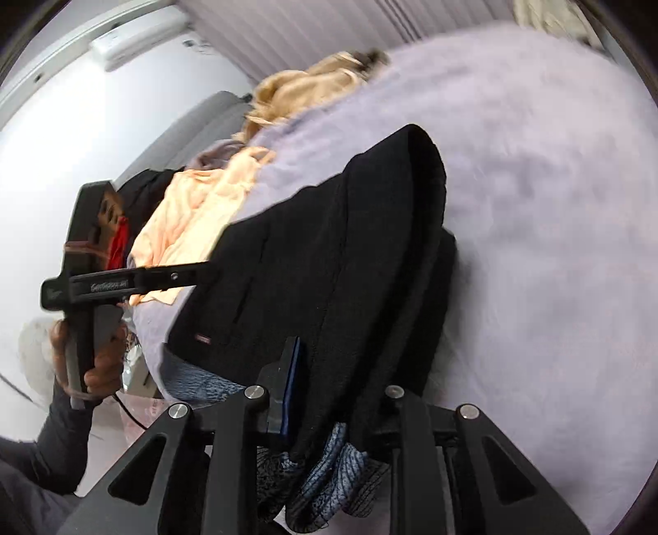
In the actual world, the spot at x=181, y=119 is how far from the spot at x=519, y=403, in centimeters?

Just about 193.0 cm.

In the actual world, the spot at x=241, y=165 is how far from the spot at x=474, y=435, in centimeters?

Just about 81.6 cm.

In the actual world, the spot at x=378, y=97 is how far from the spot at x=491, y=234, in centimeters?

Just about 46.1 cm.

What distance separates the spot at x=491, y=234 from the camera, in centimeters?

It's about 13.4 cm away.

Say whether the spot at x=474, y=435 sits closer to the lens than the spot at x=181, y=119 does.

Yes.

